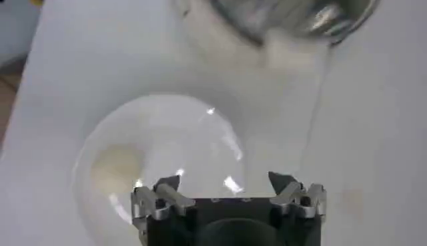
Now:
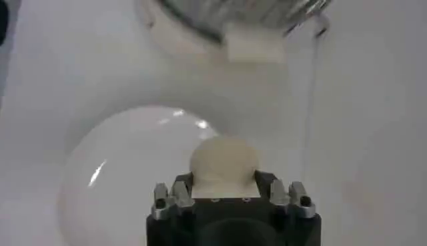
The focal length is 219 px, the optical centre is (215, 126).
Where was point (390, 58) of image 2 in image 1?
[390, 77]
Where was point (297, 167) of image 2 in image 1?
[295, 168]
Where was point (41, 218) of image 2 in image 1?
[55, 190]
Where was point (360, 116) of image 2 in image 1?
[356, 128]
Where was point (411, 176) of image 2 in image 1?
[389, 187]
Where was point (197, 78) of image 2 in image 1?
[217, 72]
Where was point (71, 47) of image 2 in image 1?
[100, 23]
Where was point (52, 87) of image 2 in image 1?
[77, 62]
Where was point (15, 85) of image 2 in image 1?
[40, 54]
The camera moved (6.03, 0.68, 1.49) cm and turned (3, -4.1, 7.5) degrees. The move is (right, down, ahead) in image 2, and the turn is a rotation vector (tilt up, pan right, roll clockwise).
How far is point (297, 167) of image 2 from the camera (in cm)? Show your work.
Same point in image 1: (295, 168)
Lens distortion: small
Corrected for the turn = (295, 168) rotated by (-3, 4.1, -7.5) degrees = (320, 169)
Disparity in x = 320 - 297 = 23 px
Pixels from centre = 320 - 215 = 105 px
Depth = (focal length × move right - pixels from centre × move ahead) / disparity = (219 × 6.03 - 105 × 1.49) / 23 = (1320.57 - 156.45) / 23 = 1164.12 / 23 = 50.6 cm
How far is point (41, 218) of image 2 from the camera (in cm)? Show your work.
Same point in image 1: (55, 190)
Lens distortion: small
Corrected for the turn = (55, 190) rotated by (-3, 4.1, -7.5) degrees = (85, 218)
Disparity in x = 85 - 41 = 44 px
Pixels from centre = 85 - 215 = -130 px
Depth = (focal length × move right - pixels from centre × move ahead) / disparity = (219 × 6.03 - (-130) × 1.49) / 44 = (1320.57 - (-193.7)) / 44 = 1514.27 / 44 = 34.4 cm
